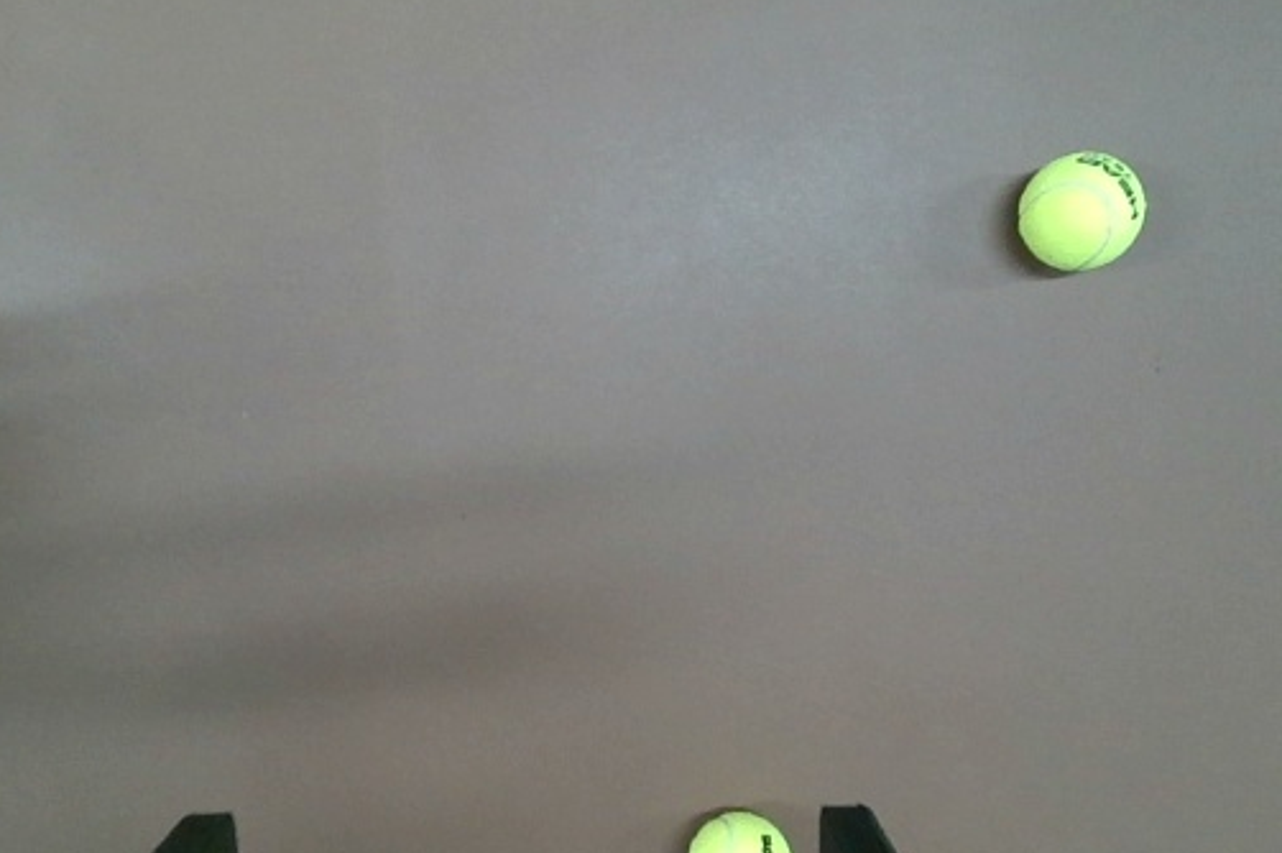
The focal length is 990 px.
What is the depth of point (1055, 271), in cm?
60.4
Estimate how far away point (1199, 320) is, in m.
0.606
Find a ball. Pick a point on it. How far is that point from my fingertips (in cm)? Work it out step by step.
Where the fingertips would meet: at (531, 823), depth ≈ 16.4 cm
Ball: at (1086, 197), depth ≈ 54.1 cm
Ahead = object depth - fingertip depth = 54.1 - 16.4 = 37.7 cm
Right of the fingertips ≈ 28.1 cm
Down from the fingertips ≈ -20.6 cm
Distance = √(ahead² + right² + down²) = √(37.7² + 28.1² + (-20.6)²) = 51.3 cm
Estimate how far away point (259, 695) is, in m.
0.662
